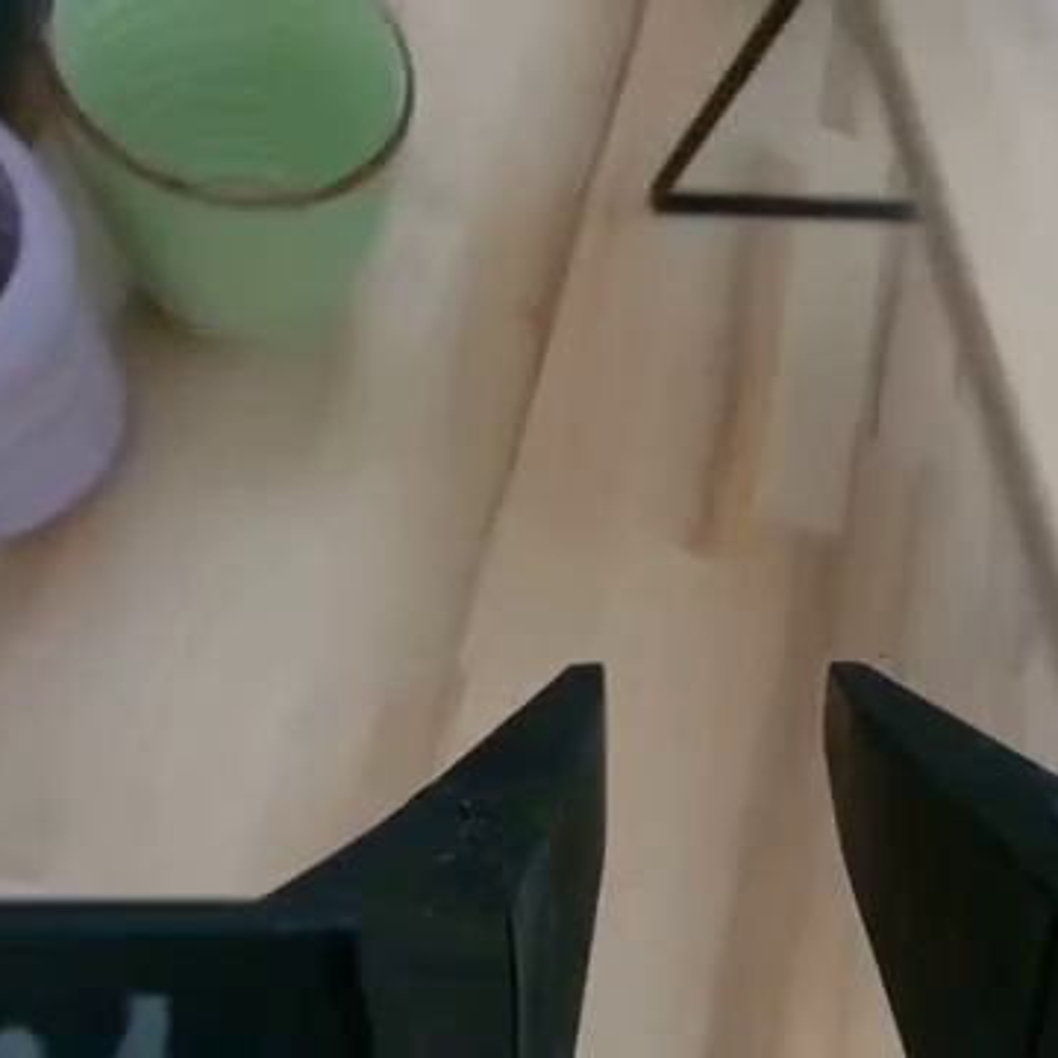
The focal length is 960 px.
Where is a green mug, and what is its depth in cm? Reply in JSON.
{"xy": [236, 98], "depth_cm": 27.4}
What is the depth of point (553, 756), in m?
0.080
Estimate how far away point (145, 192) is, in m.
0.227
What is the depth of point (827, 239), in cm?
43.4
